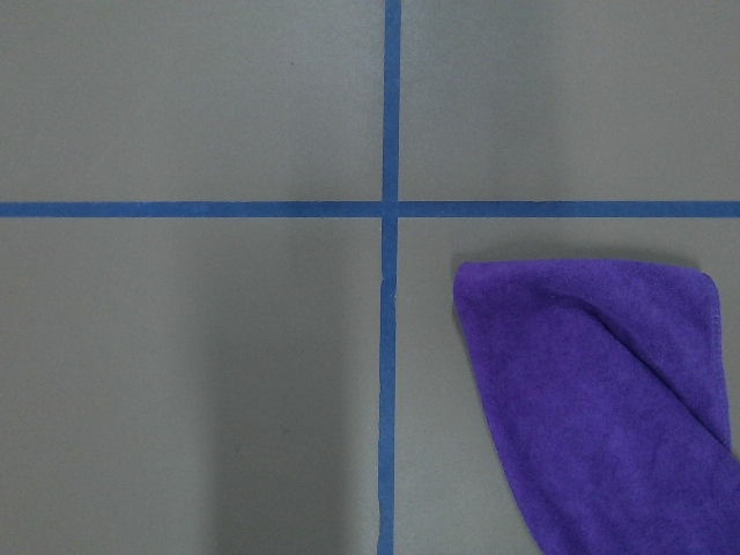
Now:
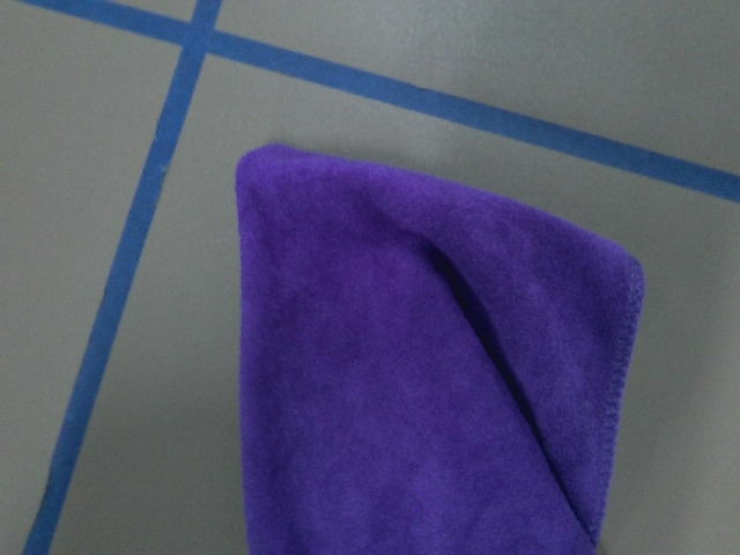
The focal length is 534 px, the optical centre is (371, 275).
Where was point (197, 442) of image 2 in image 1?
[466, 459]
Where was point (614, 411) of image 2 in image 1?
[719, 368]
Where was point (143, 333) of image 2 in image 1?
[412, 401]
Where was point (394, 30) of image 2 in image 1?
[511, 170]
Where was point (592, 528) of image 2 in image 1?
[726, 442]
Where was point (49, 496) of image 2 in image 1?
[382, 520]
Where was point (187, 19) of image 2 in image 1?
[379, 199]
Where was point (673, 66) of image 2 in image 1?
[689, 144]
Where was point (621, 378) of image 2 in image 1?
[718, 348]
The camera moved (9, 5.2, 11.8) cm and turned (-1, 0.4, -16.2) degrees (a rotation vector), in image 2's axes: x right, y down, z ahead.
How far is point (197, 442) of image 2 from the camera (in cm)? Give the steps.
In image 1: (466, 459)
Lens distortion: small
With the camera's turn undone = (466, 459) rotated by (1, -0.4, 16.2) degrees = (408, 467)
Disparity in x = 408 - 197 = 211 px
Pixels from centre = 408 - 371 = 37 px
Depth = (focal length × move right - pixels from centre × move ahead) / disparity = (534 × 9 - 37 × 11.8) / 211 = (4806 - 436.6) / 211 = 4369.4 / 211 = 20.7 cm
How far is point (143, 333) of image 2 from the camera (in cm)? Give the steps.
In image 1: (412, 401)
Lens distortion: small
With the camera's turn undone = (412, 401) rotated by (1, -0.4, 16.2) degrees = (373, 397)
Disparity in x = 373 - 143 = 230 px
Pixels from centre = 373 - 371 = 2 px
Depth = (focal length × move right - pixels from centre × move ahead) / disparity = (534 × 9 - 2 × 11.8) / 230 = (4806 - 23.6) / 230 = 4782.4 / 230 = 20.8 cm
